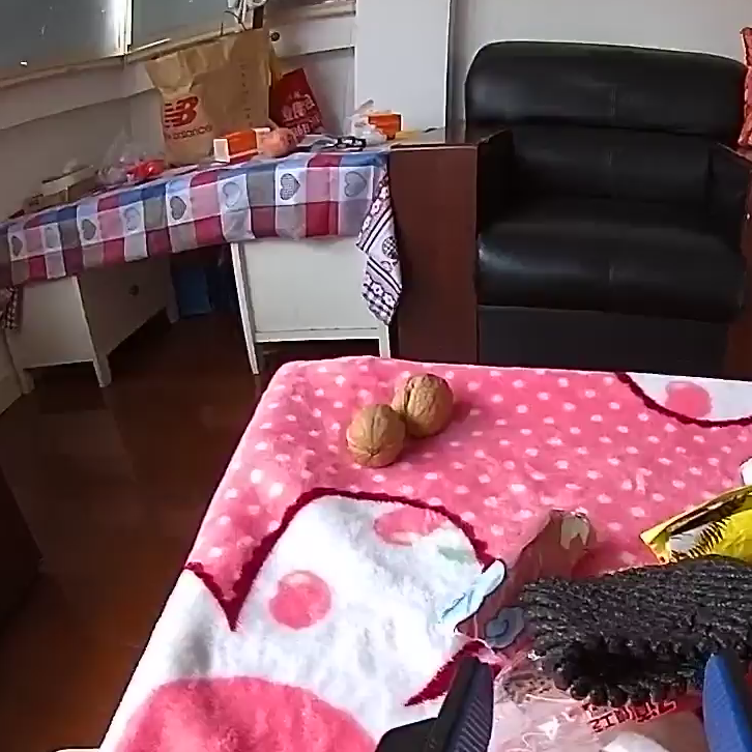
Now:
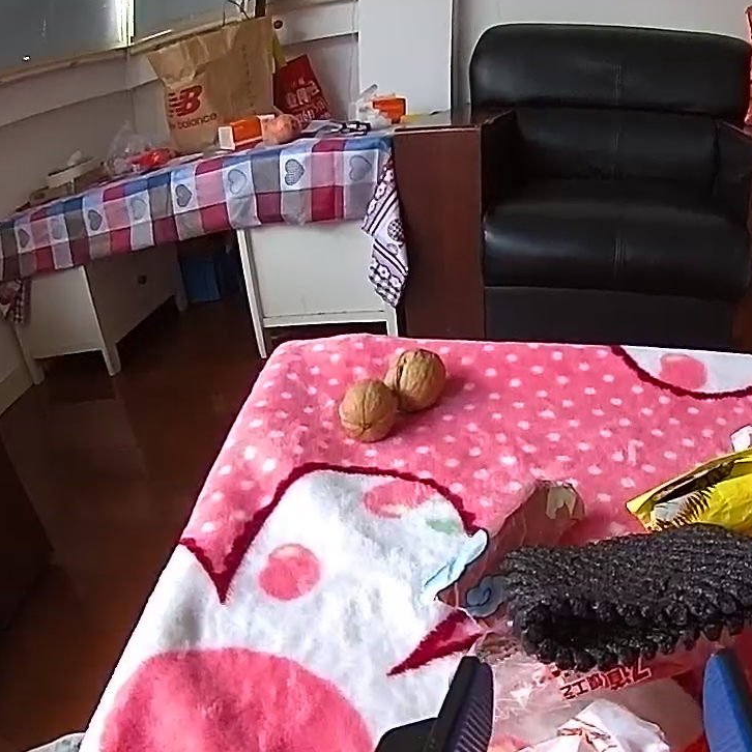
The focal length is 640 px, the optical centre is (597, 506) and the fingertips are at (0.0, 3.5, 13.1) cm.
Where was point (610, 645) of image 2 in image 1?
[642, 681]
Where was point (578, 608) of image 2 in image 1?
[613, 646]
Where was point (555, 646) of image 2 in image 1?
[589, 683]
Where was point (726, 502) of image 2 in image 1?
[740, 534]
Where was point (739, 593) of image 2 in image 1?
out of view
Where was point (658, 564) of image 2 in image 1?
[680, 598]
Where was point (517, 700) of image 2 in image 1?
[545, 734]
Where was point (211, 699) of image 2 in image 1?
[225, 730]
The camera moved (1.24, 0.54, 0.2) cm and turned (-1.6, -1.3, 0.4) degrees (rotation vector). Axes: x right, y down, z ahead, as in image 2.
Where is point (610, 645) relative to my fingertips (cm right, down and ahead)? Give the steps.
Match in image 1: (642, 681)
Lens distortion: small
Without the rotation = (642, 681) rotated by (1.6, 1.3, -0.4) degrees = (657, 662)
Disparity in x = 657 − 610 = 47 px
Pixels from centre = 657 − 597 = 60 px
Depth = (focal length × move right − pixels from centre × move ahead) ÷ disparity = (640 × 1.24 − 60 × 0.2) ÷ 47 = (793.6 − 12) ÷ 47 = 781.6 ÷ 47 = 16.6 cm
Right of the camera = (x − centre x) × depth ÷ focal length = (610 − 597) × 16.6 ÷ 640 = 0.3 cm
Down from the camera = (y − centre y) × depth ÷ focal length = (645 − 506) × 16.6 ÷ 640 = 3.6 cm
Offset = (right, down, depth) − fingertips = (0.3, 3.6, 16.6) − (0.0, 3.5, 13.1) = (0.3, 0.1, 3.5) cm
Between the fingers? no
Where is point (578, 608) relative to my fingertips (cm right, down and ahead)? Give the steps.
Match in image 1: (613, 646)
Lens distortion: small
Without the rotation = (613, 646) rotated by (1.6, 1.3, -0.4) degrees = (628, 627)
Disparity in x = 628 − 578 = 50 px
Pixels from centre = 628 − 597 = 31 px
Depth = (focal length × move right − pixels from centre × move ahead) ÷ disparity = (640 × 1.24 − 31 × 0.2) ÷ 50 = (793.6 − 6.2) ÷ 50 = 787.4 ÷ 50 = 15.7 cm
Right of the camera = (x − centre x) × depth ÷ focal length = (578 − 597) × 15.7 ÷ 640 = -0.5 cm
Down from the camera = (y − centre y) × depth ÷ focal length = (608 − 506) × 15.7 ÷ 640 = 2.5 cm
Offset = (right, down, depth) − fingertips = (-0.5, 2.5, 15.7) − (0.0, 3.5, 13.1) = (-0.5, -1.0, 2.6) cm
Between the fingers? no
